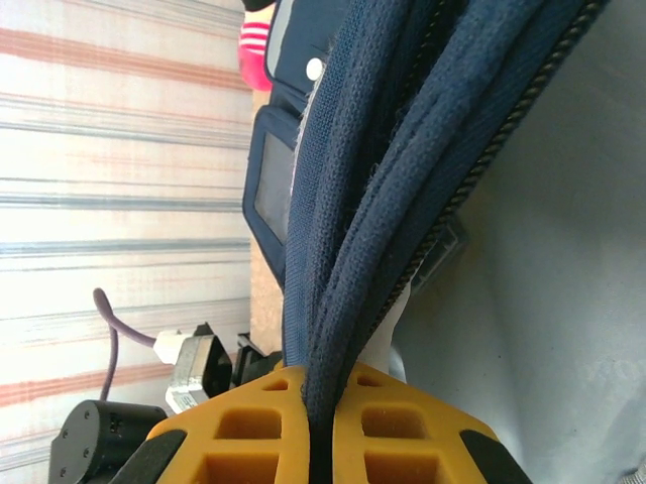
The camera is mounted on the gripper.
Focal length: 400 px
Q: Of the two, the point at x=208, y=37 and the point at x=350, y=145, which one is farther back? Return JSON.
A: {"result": "point at x=208, y=37"}
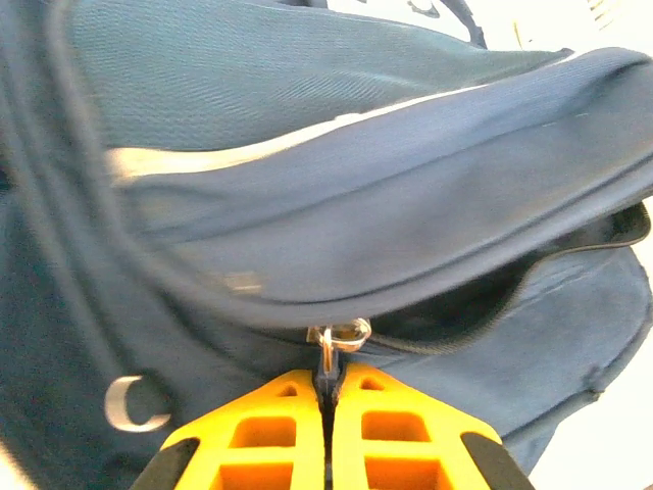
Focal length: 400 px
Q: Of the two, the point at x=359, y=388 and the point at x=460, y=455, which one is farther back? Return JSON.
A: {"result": "point at x=359, y=388"}
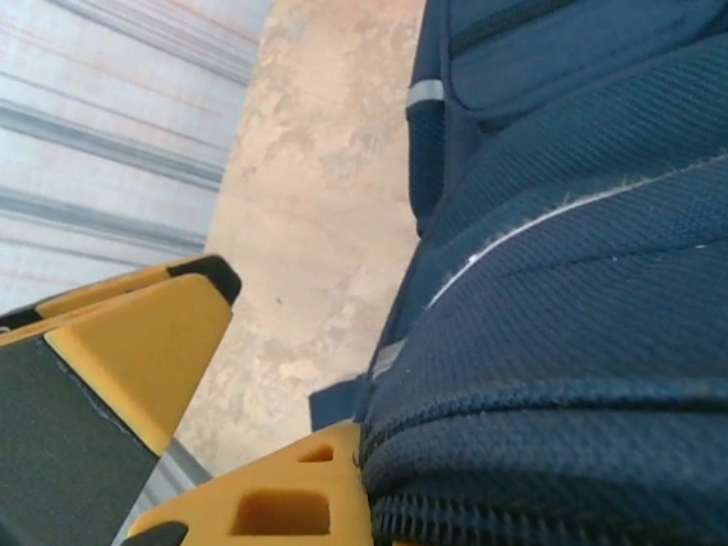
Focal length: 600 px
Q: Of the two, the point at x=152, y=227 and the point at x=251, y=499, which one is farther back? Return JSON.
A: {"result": "point at x=152, y=227"}
